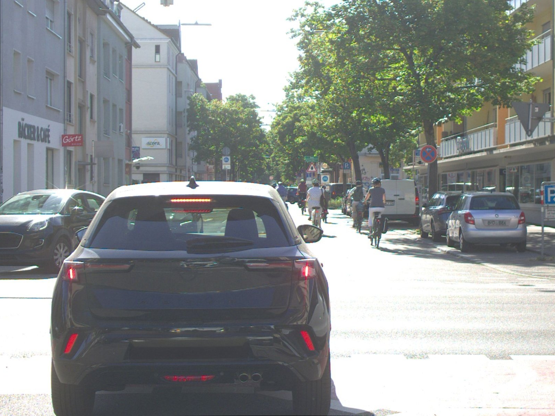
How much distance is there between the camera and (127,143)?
63.7 metres

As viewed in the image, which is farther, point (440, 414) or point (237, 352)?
point (440, 414)

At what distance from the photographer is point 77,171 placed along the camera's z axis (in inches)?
1843

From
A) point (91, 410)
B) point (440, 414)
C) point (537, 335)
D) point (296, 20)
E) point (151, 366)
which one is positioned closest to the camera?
point (151, 366)

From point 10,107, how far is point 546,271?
61.4ft

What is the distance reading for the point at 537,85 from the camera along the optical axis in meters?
42.4

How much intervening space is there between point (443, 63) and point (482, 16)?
318cm

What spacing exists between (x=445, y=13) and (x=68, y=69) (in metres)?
16.2

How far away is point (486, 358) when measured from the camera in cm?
1046

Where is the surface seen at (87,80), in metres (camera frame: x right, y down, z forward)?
(-8.05, -5.38, 50.29)

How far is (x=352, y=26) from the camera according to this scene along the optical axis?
132 feet

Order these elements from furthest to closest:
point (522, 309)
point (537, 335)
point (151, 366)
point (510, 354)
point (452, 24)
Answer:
point (452, 24), point (522, 309), point (537, 335), point (510, 354), point (151, 366)

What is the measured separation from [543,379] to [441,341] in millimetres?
2064

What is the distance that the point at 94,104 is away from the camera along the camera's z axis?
52.4 meters

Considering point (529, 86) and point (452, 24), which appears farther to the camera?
point (529, 86)

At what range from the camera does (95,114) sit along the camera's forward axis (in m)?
52.8

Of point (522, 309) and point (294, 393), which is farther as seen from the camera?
point (522, 309)

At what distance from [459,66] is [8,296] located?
76.4 feet

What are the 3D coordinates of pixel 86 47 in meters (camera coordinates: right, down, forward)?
(-8.10, -6.76, 50.33)

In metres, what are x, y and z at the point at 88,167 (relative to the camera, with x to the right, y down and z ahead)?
(-8.04, -1.71, 50.42)

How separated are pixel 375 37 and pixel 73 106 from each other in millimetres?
13654

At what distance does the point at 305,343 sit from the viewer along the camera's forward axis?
23.3ft

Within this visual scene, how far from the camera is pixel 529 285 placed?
18.7m
